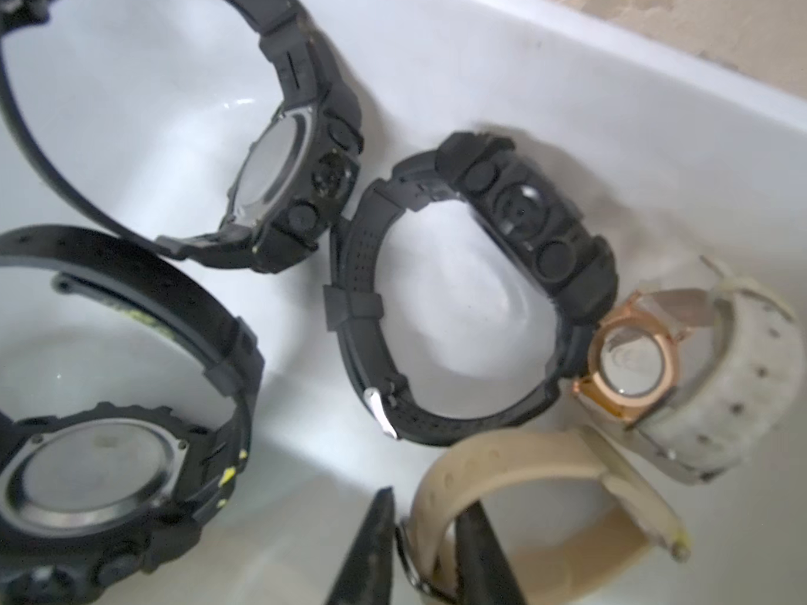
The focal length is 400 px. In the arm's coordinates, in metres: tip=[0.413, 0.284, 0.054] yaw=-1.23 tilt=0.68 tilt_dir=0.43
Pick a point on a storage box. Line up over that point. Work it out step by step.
Storage box: at (662, 128)
Going straight down, the gripper lands at: (428, 519)
Error right in the image ≈ 0.052 m
Error up in the image ≈ 0.081 m
Image right, in the arm's axes = (cos(yaw), sin(yaw)) = (cos(-1.23), sin(-1.23)) = (0.334, -0.942)
Image up, in the arm's axes = (-sin(yaw), cos(yaw)) = (0.942, 0.334)
Move = error right · image right + error up · image up = 0.052 · (0.334, -0.942) + 0.081 · (0.942, 0.334) = (0.094, -0.022) m
New position = tip + move = (0.413, 0.284) + (0.094, -0.022) = (0.507, 0.262) m
Distance to move = √(0.094² + (-0.022)²) = 0.097 m
Lined up to begin with (within 0.02 m)? 0.097 ≥ 0.02, so no
